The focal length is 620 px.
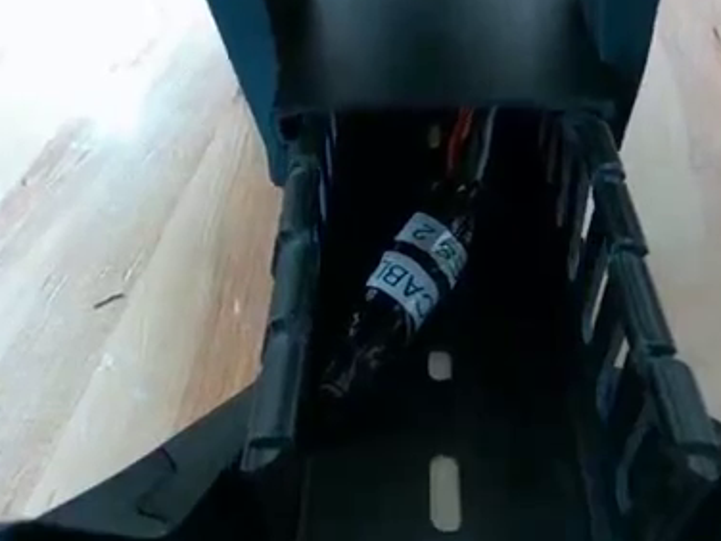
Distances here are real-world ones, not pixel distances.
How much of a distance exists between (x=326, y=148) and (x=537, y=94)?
0.038 meters

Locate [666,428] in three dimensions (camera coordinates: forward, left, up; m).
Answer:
(0.070, -0.036, -0.018)

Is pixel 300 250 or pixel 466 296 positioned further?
pixel 466 296

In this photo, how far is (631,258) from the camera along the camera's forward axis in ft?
0.280

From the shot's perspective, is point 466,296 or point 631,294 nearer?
point 631,294

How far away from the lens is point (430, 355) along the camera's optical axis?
12.9 centimetres

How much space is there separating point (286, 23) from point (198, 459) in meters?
0.084

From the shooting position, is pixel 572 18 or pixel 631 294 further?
pixel 572 18

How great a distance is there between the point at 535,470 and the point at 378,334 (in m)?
0.039

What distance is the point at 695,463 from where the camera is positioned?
0.221 ft

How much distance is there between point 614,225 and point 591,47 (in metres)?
0.044

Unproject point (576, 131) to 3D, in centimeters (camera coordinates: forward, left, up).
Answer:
(10.4, -3.7, 2.4)

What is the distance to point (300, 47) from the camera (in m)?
0.119

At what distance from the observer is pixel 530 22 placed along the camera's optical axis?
0.122m

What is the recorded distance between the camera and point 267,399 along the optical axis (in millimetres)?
72

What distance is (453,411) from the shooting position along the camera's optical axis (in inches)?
4.80

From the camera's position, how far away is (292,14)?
0.124 meters
